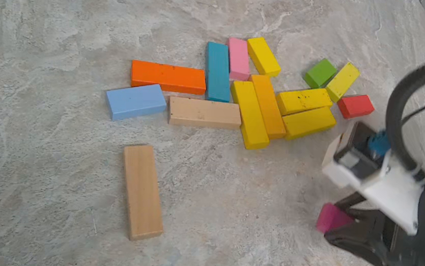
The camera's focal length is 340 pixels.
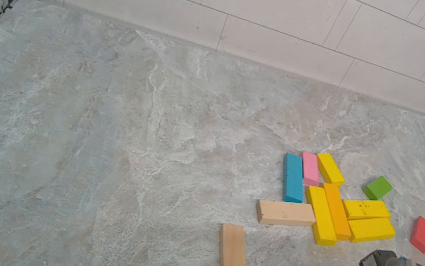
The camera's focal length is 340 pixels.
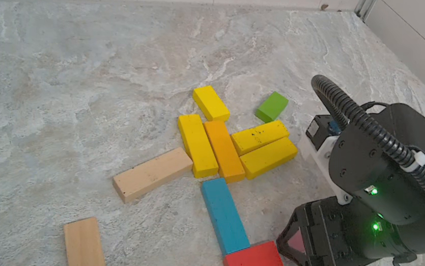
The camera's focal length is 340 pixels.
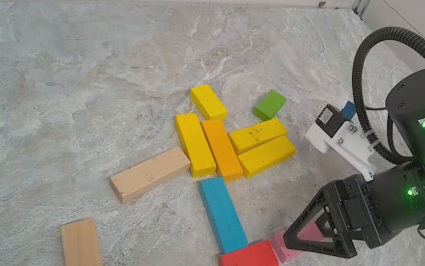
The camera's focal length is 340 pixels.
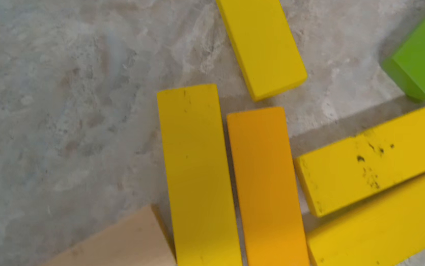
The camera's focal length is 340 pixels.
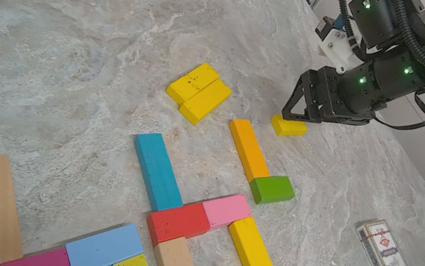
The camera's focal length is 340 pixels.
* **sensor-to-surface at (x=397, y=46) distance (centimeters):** 37.0
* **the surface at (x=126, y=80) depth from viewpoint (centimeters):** 45.9
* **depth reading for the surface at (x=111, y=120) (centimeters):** 41.8
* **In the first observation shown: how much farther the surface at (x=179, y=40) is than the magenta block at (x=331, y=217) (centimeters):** 9.7
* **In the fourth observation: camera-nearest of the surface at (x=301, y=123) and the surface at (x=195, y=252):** surface at (x=195, y=252)
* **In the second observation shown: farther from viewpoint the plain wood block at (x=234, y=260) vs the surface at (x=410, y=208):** surface at (x=410, y=208)
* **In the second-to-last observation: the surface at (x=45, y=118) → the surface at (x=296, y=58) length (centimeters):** 13.1
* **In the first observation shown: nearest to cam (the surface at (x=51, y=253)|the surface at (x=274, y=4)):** surface at (x=51, y=253)
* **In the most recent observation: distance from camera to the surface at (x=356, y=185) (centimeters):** 55.7
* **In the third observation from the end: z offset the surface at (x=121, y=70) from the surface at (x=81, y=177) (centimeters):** 11.9
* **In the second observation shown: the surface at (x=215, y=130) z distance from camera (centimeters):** 55.7
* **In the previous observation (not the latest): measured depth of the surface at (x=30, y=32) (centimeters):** 19.4
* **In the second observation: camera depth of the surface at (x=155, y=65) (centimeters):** 62.0
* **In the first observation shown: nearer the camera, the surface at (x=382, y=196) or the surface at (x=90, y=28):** surface at (x=382, y=196)
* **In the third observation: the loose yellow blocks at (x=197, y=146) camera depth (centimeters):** 45.8
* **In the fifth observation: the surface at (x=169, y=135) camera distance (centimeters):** 17.4
